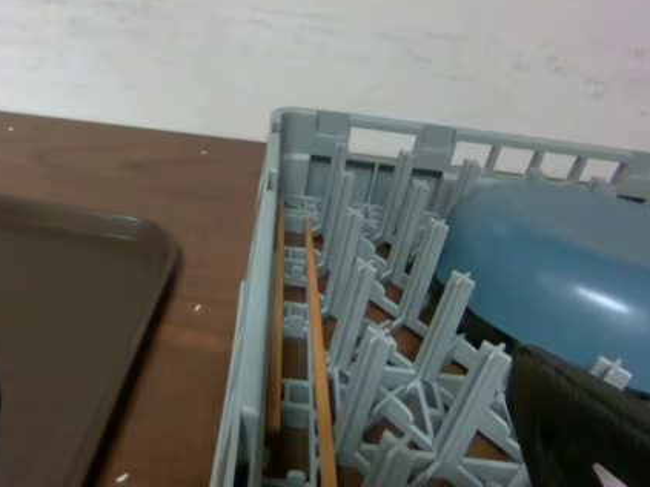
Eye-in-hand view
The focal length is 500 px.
How far is the blue plate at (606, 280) from my fingertips?
[A] 0.13 m
[B] 0.42 m
[C] 0.24 m
[C]
